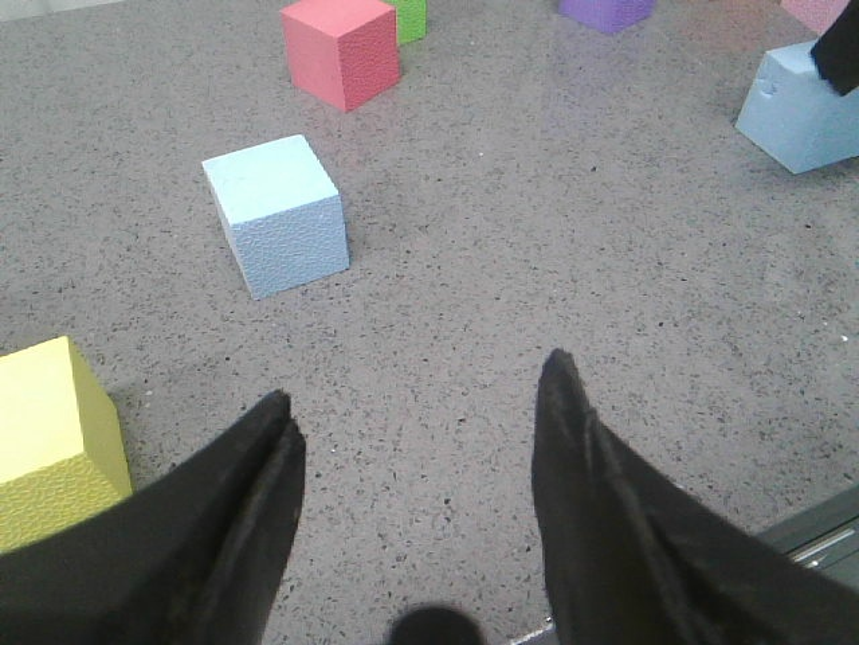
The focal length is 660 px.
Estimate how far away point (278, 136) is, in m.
0.483
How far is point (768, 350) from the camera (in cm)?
35.0
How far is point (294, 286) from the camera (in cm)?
38.4
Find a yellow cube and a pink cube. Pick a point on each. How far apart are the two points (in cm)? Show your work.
Yellow cube: pixel (63, 469), depth ≈ 25.0 cm
Pink cube: pixel (341, 40), depth ≈ 46.1 cm
Difference across the image ≈ 25.3 cm
Depth difference = 46.1 − 25.0 = 21.1 cm
Straight-line distance = √(difference across the image² + depth difference²) = √(25.3² + 21.1²) = 32.9 cm
